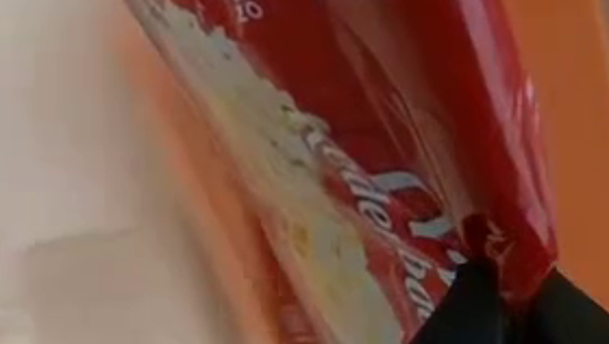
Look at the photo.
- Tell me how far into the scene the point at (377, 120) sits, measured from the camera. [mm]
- About 108 mm
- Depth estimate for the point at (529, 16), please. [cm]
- About 32.3 cm
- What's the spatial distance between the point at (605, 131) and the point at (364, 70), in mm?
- About 252 mm
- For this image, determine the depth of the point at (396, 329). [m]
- About 0.136 m
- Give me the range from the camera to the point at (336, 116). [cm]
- About 11.6 cm
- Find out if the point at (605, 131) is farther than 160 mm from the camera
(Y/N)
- Y
